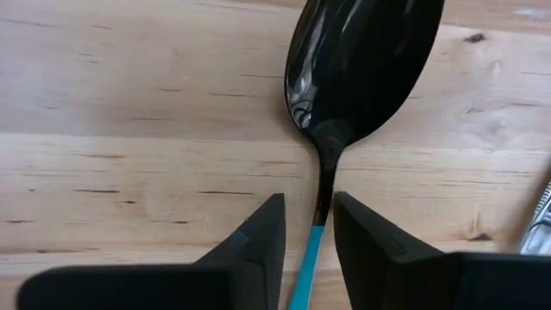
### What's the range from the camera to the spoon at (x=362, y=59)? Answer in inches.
about 3.3in

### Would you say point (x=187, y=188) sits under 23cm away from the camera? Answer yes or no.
yes

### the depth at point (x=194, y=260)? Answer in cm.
about 10.7cm

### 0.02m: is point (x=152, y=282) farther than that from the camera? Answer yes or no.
yes

